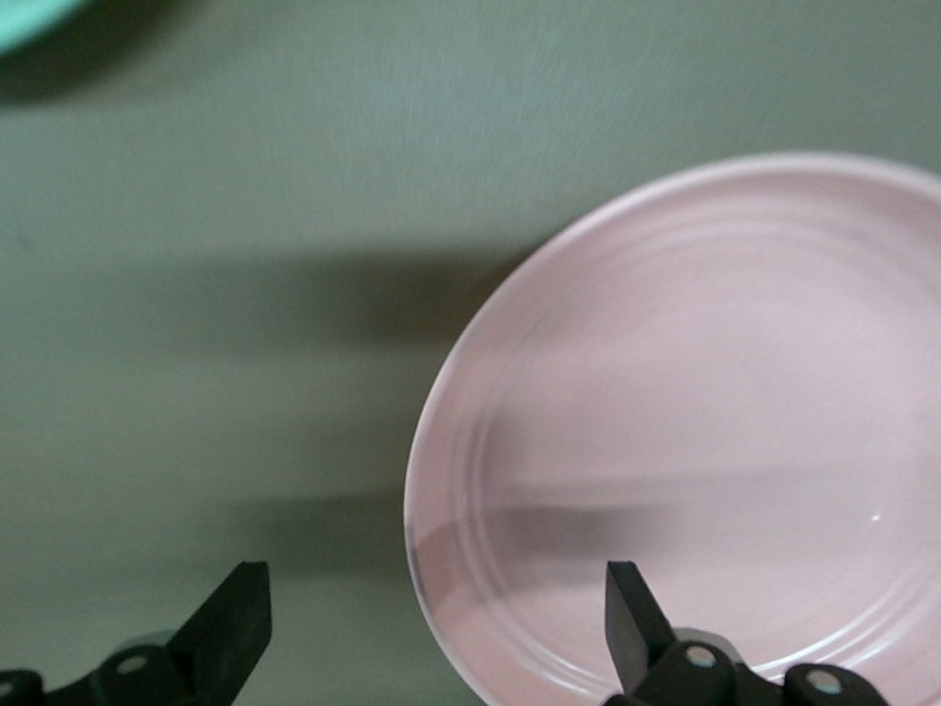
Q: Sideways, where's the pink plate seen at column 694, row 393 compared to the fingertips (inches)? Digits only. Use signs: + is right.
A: +3.0
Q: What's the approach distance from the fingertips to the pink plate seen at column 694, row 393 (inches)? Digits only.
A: 0.5
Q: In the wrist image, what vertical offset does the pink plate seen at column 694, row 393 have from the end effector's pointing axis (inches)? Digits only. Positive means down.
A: -2.0
